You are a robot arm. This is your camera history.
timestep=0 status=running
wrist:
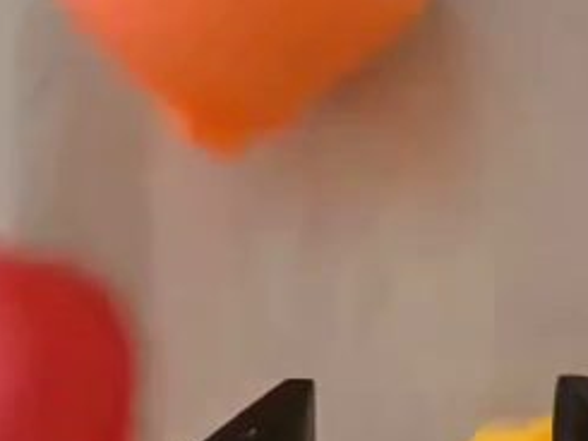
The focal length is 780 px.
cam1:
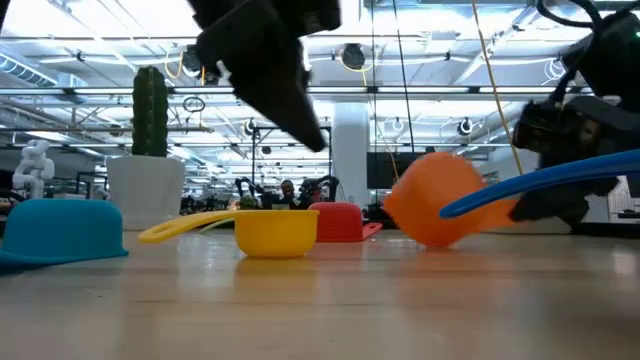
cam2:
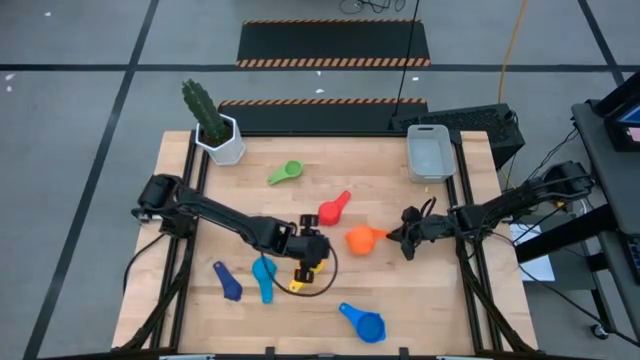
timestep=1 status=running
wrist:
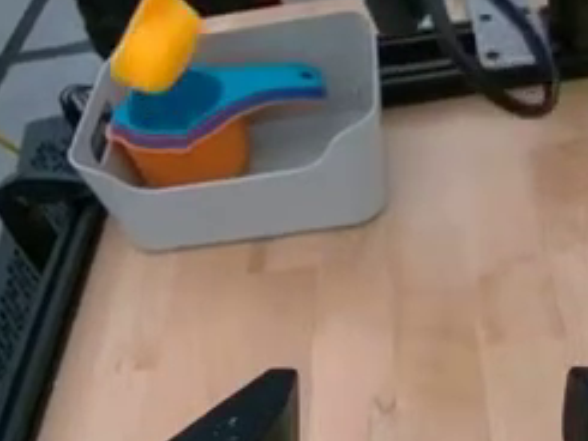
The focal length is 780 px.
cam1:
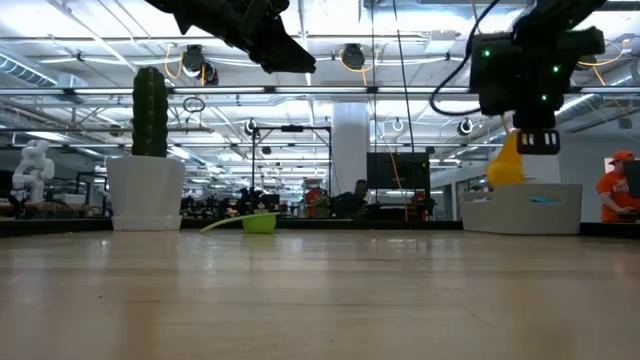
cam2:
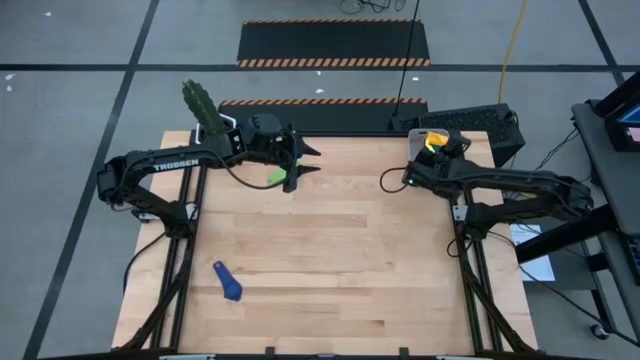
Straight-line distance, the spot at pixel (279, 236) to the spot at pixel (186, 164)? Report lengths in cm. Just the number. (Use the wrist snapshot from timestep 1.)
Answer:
7.9
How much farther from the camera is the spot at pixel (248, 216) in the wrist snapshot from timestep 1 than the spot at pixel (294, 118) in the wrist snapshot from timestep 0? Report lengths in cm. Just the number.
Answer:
27.6
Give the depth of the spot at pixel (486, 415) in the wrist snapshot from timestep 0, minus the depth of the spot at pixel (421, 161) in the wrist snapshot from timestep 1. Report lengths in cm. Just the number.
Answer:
-35.0
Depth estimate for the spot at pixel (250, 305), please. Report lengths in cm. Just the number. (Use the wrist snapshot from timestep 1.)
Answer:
47.8
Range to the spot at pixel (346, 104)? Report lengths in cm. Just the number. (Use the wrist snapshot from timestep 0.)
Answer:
22.1
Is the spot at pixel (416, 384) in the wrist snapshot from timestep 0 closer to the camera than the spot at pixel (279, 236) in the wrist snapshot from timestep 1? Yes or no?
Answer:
yes
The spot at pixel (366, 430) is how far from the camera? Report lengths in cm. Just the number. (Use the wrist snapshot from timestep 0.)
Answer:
19.4
